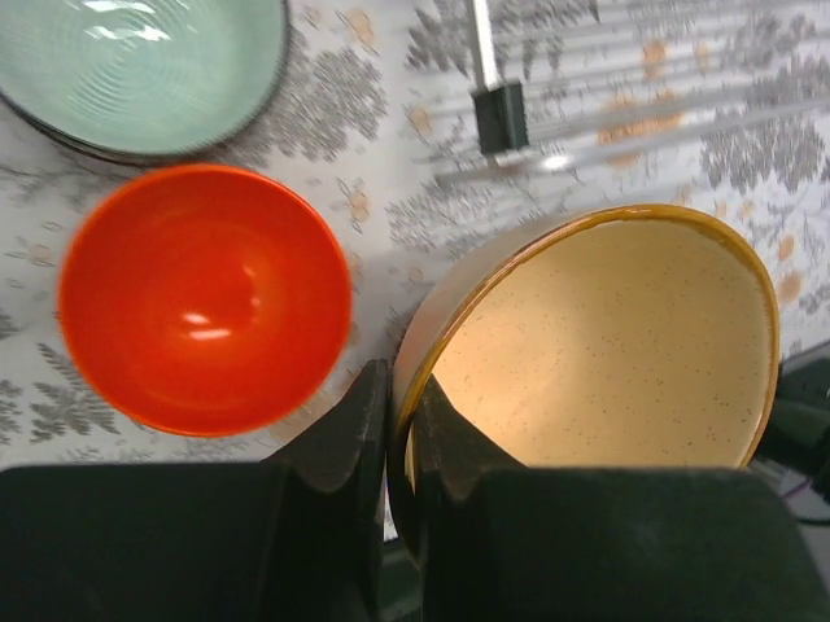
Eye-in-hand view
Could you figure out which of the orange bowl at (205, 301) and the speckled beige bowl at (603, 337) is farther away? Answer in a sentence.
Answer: The orange bowl sits farther back.
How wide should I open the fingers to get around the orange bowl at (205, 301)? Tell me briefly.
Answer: roughly 4.4 inches
